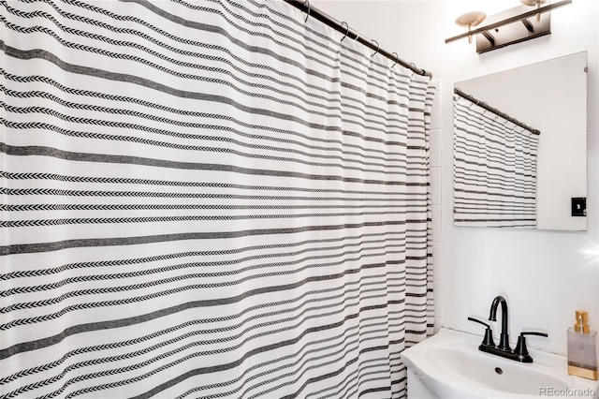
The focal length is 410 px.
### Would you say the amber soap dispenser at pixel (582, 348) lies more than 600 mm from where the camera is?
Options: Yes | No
Yes

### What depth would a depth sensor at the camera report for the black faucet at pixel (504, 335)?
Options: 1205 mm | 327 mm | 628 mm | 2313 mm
1205 mm

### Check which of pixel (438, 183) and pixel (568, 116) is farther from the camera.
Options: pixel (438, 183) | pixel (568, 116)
pixel (438, 183)

